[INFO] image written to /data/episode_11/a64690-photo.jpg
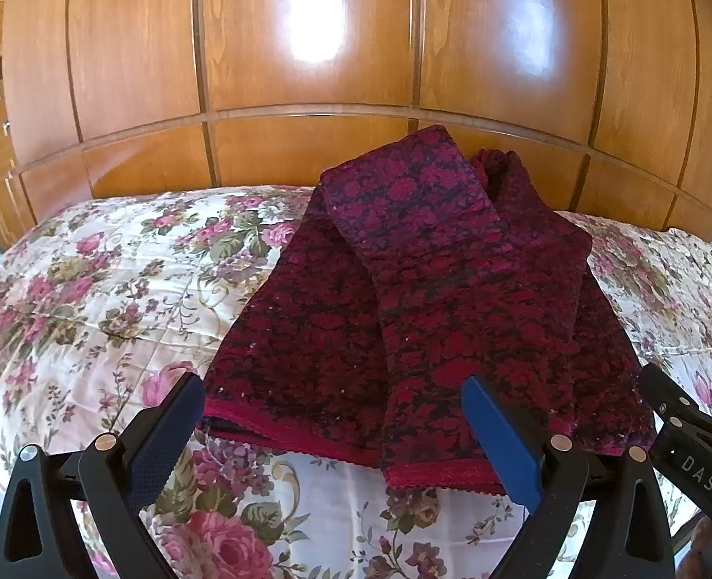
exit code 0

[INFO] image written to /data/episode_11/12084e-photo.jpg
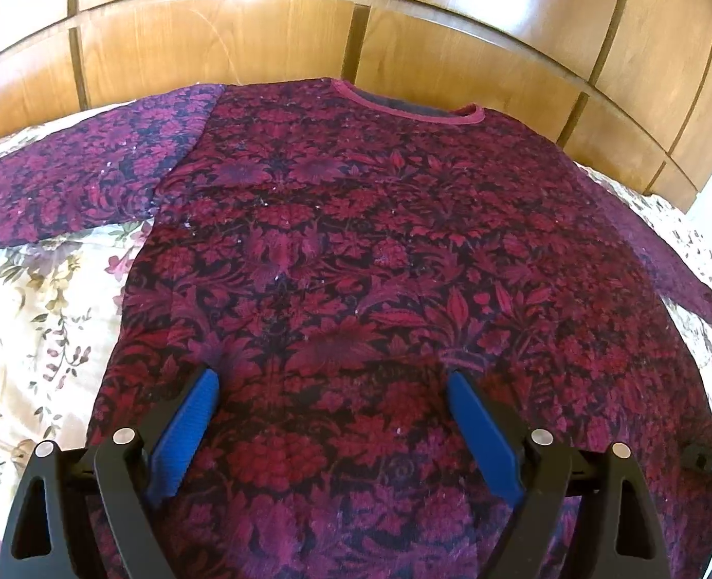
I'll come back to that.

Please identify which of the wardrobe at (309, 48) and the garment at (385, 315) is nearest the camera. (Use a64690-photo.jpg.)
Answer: garment
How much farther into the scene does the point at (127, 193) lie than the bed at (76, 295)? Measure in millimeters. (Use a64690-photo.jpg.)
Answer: 301
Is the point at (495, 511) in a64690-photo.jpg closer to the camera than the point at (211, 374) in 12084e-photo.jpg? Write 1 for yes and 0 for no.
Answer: 0
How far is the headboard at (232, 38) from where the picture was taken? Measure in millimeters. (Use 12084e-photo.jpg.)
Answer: 302
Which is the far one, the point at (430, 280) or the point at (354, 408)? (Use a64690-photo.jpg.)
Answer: point at (430, 280)
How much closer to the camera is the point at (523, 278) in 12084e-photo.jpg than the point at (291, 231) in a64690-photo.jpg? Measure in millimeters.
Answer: 247
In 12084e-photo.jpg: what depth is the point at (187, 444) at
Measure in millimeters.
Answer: 76
